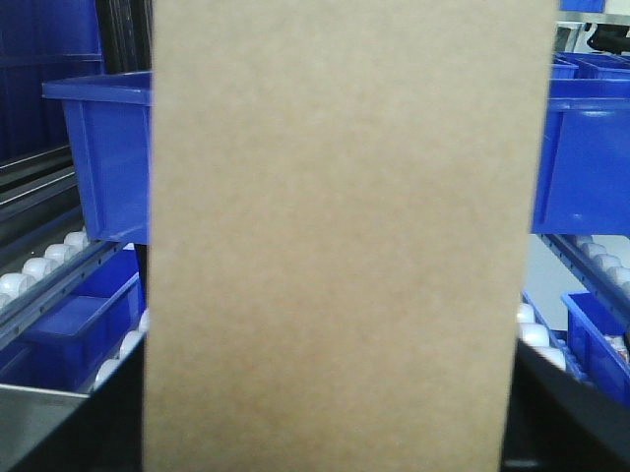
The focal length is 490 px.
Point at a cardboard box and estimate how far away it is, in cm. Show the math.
Pixel: (345, 236)
Edges: (150, 231), (526, 240)
Size in the image = sqrt((526 - 150)**2 + (240 - 231)**2) = 376 px
Physical size ~ 5.5 cm
Distance from the camera = focal length * physical size / size in the image = 490 * 5.5 / 376 = 7.2 cm
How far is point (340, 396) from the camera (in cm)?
7.5
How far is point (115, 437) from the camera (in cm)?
7.7
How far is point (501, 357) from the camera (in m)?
0.075
